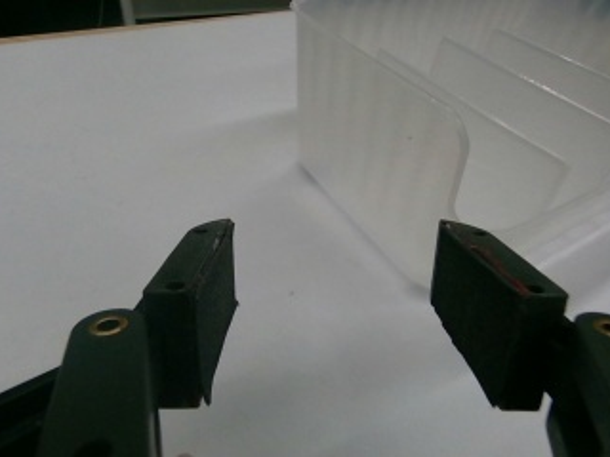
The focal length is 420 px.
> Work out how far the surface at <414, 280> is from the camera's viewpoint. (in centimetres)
19.7 cm.
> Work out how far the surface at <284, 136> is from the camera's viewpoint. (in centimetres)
27.8 cm.
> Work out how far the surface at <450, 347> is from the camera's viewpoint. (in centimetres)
17.8 cm.
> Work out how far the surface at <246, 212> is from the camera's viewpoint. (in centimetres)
22.3 cm.
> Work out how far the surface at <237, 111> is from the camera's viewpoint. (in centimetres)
29.3 cm.
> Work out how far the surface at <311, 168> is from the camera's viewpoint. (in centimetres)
24.1 cm.
